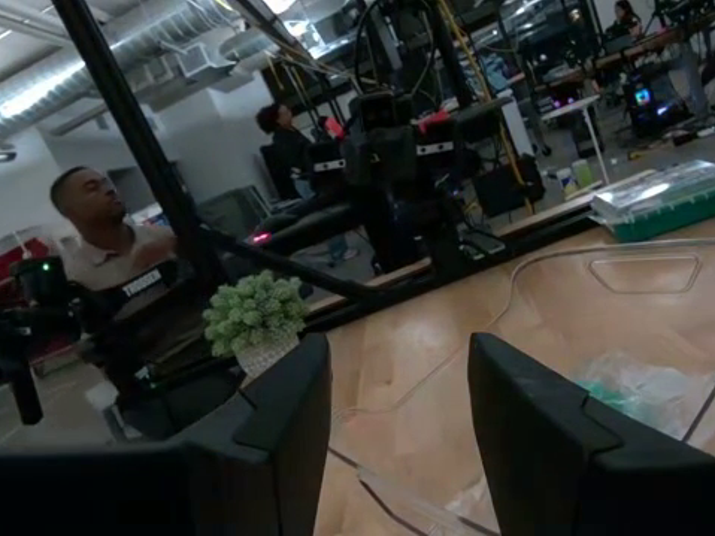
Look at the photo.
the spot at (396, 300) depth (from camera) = 0.776 m
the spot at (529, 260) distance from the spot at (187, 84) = 5.188 m
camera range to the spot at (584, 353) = 0.445 m
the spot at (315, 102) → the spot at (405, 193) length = 4.654 m
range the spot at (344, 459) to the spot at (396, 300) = 0.364 m
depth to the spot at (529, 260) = 0.709 m
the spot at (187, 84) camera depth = 5.071 m
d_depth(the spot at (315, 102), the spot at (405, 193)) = 4.335 m
